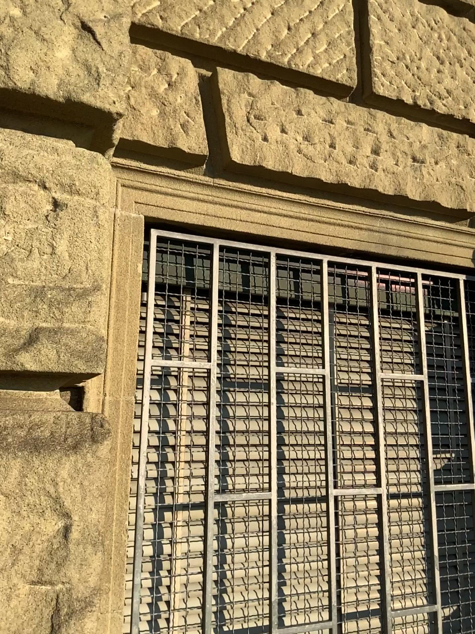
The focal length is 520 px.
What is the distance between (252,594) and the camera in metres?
1.55

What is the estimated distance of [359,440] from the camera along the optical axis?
1.80 meters

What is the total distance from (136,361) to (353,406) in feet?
2.60

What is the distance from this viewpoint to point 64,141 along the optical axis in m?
1.05

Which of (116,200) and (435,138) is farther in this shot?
(435,138)

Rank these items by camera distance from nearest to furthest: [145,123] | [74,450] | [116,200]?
[74,450] → [145,123] → [116,200]

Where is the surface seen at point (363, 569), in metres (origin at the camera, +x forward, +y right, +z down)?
(1.73, 0.42, 0.85)

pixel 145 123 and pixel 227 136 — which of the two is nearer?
pixel 145 123

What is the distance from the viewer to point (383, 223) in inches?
70.8

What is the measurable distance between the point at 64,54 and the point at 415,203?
4.15 ft

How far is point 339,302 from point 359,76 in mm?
788

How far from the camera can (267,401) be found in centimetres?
160

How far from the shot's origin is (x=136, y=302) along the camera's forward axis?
1438mm

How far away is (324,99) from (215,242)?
1.98ft

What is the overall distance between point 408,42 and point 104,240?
1521mm

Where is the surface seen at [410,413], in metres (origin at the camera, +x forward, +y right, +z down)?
(1.90, 0.63, 0.37)

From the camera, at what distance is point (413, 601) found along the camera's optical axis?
178cm

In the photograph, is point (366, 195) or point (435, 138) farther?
point (435, 138)

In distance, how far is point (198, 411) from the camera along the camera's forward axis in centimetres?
160

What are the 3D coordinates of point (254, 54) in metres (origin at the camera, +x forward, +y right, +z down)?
(1.64, 0.06, -0.80)

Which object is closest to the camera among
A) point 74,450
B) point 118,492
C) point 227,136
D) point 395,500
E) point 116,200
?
point 74,450

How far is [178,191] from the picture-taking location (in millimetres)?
1514

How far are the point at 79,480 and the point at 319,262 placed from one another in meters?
1.15
